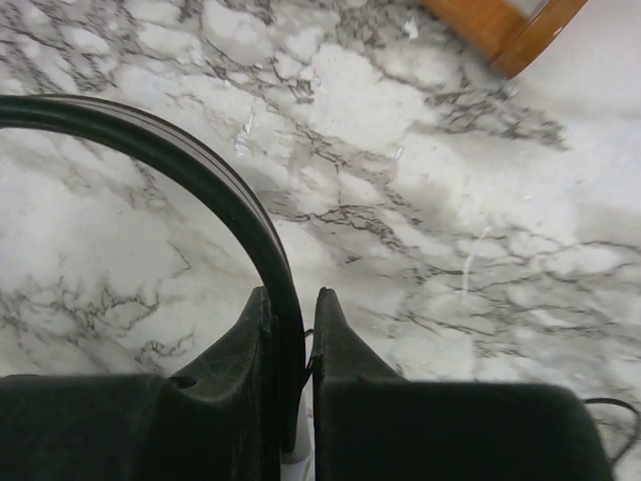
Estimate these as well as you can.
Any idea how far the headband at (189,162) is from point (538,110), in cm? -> 17.2 cm.
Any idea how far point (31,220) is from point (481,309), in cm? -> 23.7 cm.
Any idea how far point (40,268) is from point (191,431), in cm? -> 22.7 cm.
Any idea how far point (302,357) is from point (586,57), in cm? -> 19.2 cm.
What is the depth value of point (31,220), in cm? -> 22.5 cm.
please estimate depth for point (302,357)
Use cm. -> 12.1 cm.
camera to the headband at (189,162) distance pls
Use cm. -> 10.7 cm.
